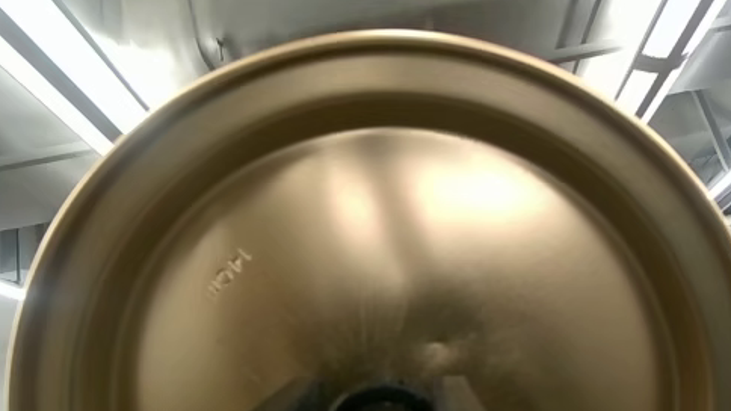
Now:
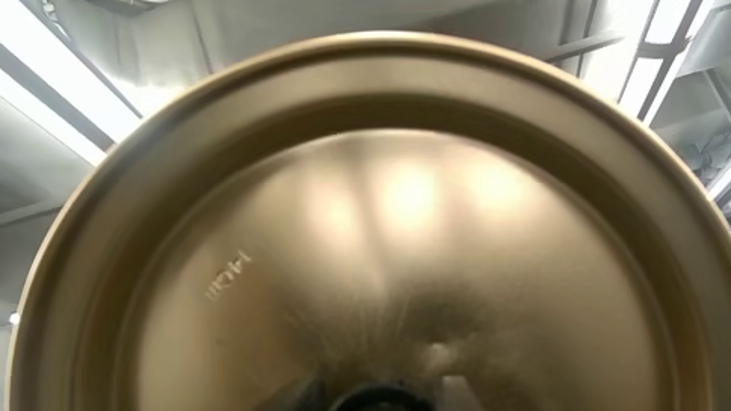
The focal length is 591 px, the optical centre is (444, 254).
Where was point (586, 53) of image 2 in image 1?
[582, 60]
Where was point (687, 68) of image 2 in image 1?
[680, 86]
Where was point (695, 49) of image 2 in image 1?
[689, 67]
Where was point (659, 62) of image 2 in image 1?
[653, 76]
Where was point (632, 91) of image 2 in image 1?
[623, 103]
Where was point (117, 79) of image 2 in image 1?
[98, 34]
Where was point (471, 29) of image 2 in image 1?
[470, 22]
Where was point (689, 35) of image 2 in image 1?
[686, 52]
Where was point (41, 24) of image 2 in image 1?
out of view
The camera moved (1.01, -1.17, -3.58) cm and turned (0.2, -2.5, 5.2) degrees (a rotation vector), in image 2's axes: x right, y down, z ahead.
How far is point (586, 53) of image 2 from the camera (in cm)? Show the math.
Same point in image 1: (582, 60)
Lens distortion: small
Corrected for the turn = (582, 60) rotated by (-0.2, 2.5, -5.2) degrees = (591, 47)
Shift in y = 47 - 53 = -6 px, too small to triangulate
Estimated depth ~ 222.5 cm
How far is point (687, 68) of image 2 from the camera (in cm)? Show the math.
Same point in image 1: (680, 86)
Lens distortion: small
Corrected for the turn = (680, 86) rotated by (-0.2, 2.5, -5.2) degrees = (694, 63)
Shift in x = 694 - 687 = 7 px, too small to triangulate
Estimated depth ~ 259.4 cm
